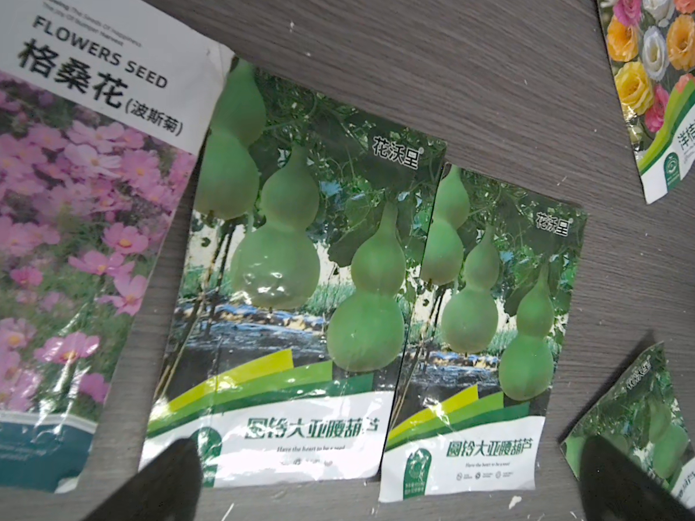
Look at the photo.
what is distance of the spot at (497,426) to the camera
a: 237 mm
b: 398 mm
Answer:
a
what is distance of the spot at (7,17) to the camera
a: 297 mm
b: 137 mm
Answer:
b
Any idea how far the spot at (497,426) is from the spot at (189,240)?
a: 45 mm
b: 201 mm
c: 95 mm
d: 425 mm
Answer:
b
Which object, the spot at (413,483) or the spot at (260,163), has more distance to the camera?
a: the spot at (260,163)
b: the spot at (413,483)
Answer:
b
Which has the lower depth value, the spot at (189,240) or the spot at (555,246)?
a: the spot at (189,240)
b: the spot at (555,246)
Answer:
a
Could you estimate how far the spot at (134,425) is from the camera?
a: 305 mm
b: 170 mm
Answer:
b
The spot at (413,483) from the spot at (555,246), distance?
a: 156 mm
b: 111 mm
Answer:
a
